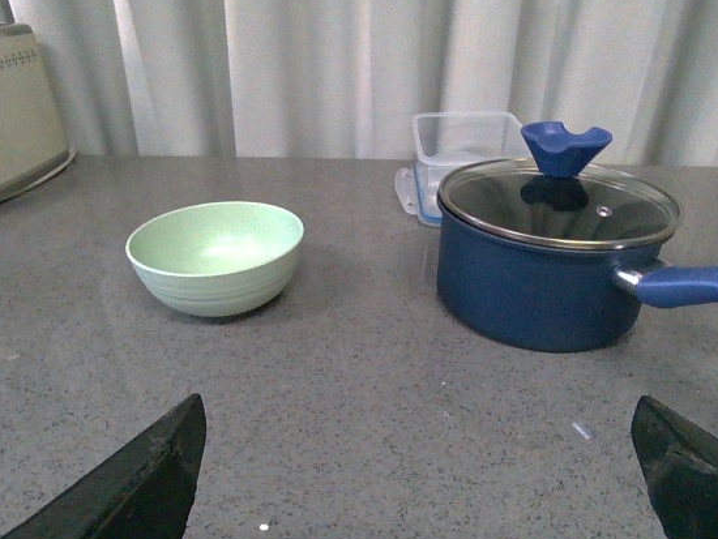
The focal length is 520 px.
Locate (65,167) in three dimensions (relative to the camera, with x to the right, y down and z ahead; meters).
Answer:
(-0.420, -0.146, 0.752)

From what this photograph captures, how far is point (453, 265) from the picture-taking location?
38.5cm

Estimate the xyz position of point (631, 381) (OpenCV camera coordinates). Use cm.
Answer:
(17.9, 7.4, 33.5)

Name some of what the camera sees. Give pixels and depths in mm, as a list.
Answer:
- green bowl [214,256]: 464 mm

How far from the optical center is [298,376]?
1.122ft

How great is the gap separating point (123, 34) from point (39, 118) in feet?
0.508

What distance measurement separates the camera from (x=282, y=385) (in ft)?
1.096

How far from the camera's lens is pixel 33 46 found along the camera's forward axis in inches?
26.42

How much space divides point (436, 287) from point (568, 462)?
0.642 ft

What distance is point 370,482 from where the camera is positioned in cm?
26.7

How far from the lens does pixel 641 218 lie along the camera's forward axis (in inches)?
13.47

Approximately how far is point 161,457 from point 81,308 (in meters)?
0.389

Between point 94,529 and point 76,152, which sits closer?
point 94,529

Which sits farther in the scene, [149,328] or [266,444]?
[149,328]

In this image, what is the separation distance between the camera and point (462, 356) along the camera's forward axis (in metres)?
0.360

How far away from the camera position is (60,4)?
0.701 m

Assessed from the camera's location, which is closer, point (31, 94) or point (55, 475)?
point (55, 475)

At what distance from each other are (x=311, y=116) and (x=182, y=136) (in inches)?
7.62
